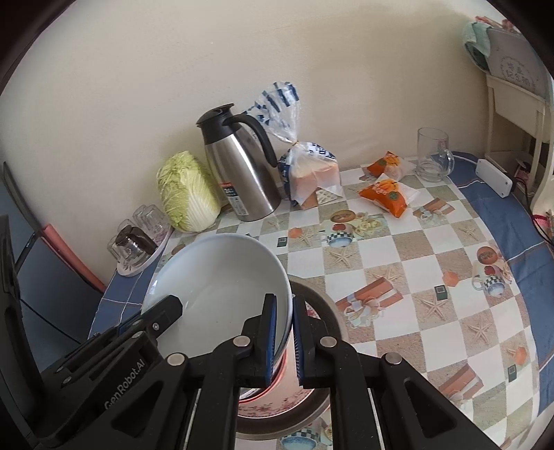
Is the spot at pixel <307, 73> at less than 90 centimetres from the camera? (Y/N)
Y

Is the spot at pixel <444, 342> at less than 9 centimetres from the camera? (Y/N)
N

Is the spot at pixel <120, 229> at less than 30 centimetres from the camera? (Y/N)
N

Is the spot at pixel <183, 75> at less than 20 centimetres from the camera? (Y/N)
N

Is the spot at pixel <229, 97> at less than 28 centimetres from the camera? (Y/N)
N

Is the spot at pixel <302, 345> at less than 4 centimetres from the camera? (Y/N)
N

